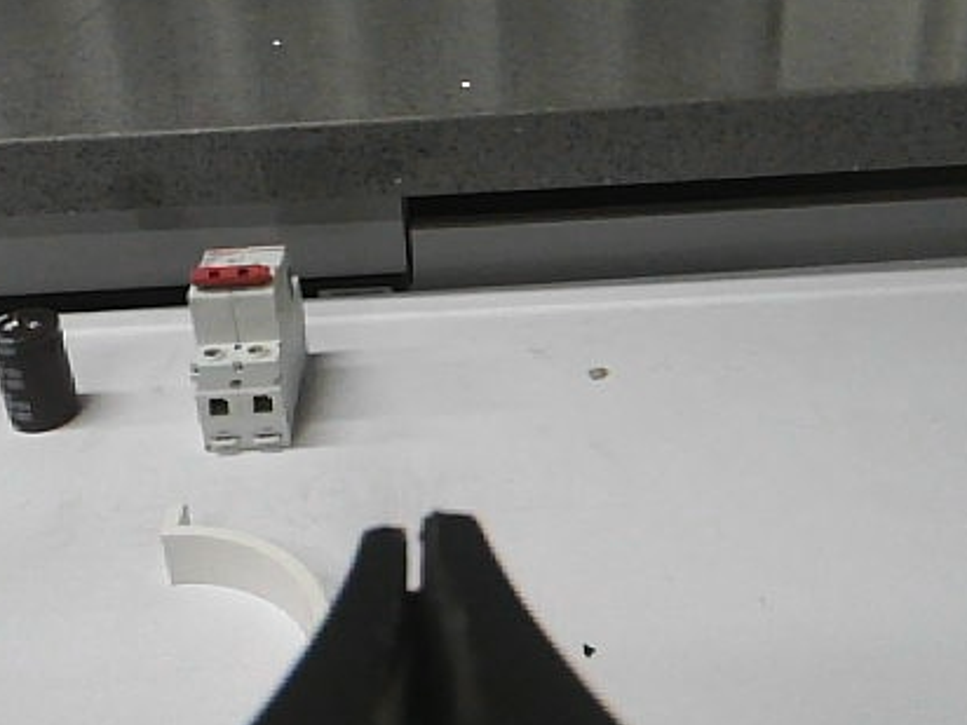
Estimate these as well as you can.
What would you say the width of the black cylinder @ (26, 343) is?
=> 2.7 cm
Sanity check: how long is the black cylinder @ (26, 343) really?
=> 5.3 cm
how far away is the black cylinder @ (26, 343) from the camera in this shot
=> 48.3 cm
